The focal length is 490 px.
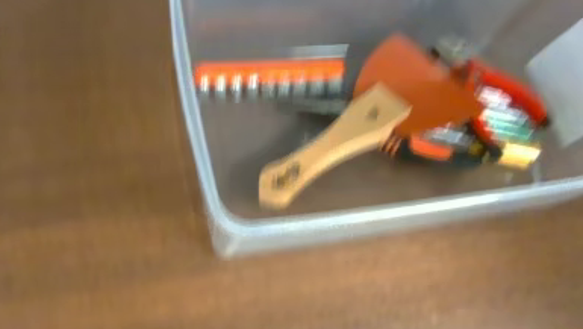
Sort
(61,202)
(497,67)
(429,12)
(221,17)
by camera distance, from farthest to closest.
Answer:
(497,67) > (429,12) > (221,17) > (61,202)

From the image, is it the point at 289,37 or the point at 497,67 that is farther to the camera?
the point at 497,67

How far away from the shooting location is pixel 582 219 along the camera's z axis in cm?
41.6

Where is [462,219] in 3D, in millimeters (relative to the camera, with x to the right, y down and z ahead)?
(132, 43, 389)

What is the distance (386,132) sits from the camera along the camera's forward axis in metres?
0.37

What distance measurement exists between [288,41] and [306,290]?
0.644 feet

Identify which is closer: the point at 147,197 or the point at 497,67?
the point at 147,197

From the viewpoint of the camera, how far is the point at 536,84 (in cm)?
44.0

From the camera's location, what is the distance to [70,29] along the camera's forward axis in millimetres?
381

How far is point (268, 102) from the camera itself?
1.289 feet

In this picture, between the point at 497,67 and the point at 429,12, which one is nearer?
the point at 429,12

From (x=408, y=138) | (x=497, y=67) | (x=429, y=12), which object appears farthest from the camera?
(x=497, y=67)

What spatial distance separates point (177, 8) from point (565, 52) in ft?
1.01

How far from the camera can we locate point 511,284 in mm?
375

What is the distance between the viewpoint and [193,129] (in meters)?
0.26

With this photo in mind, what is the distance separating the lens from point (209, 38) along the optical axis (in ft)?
1.22

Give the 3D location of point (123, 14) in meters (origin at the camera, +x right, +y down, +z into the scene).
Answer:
(-0.137, -0.122, 0.398)

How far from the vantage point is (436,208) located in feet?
0.89

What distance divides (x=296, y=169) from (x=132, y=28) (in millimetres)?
178

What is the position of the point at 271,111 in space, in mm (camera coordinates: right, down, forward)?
(-16, -41, 390)

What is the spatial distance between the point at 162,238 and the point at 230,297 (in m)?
0.06

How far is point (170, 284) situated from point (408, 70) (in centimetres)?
24.4

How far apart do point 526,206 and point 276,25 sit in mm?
246
